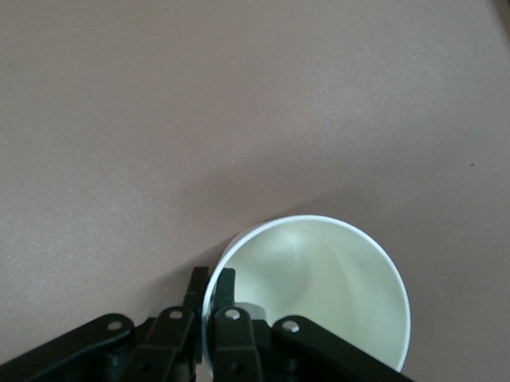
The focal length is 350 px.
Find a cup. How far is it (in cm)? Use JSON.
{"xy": [311, 266], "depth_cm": 20.3}
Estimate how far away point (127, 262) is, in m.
0.20
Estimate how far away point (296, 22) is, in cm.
23.0
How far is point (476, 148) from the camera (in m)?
0.23
